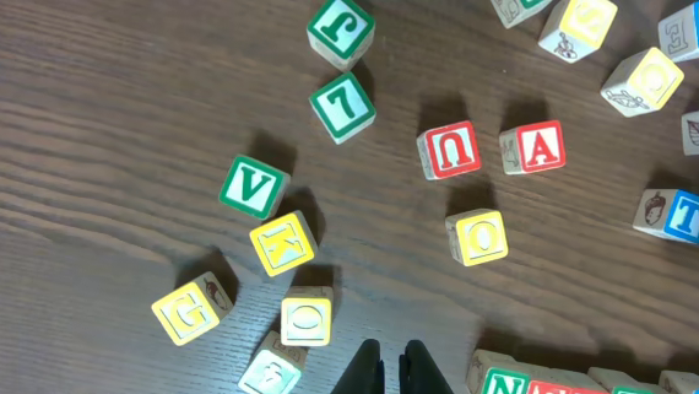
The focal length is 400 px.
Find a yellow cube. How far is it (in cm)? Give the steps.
Position in the image: (283, 243)
Edges: (257, 255), (309, 232)
Size in pixels = √((309 − 257)² + (255 − 232)²) = 57 px
Real size ≈ 3.3 cm
Depth = focal length × real size ÷ size in pixels = 400 × 3.3 ÷ 57 = 23.2 cm
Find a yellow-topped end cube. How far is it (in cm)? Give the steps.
Position in the image: (475, 227)
Edges: (471, 211), (483, 262)
Size in pixels = √((483 − 471)² + (262 − 211)²) = 52 px
Real size ≈ 3.3 cm
Depth = focal length × real size ÷ size in pixels = 400 × 3.3 ÷ 52 = 25.4 cm
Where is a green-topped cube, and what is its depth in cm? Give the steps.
Position in the image: (343, 108)
Edges: (329, 84), (358, 131)
Size in pixels = √((358 − 329)² + (131 − 84)²) = 55 px
Real size ≈ 3.2 cm
Depth = focal length × real size ÷ size in pixels = 400 × 3.2 ÷ 55 = 23.3 cm
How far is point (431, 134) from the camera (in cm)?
24.1
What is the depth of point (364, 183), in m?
0.270
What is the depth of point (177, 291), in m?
0.233
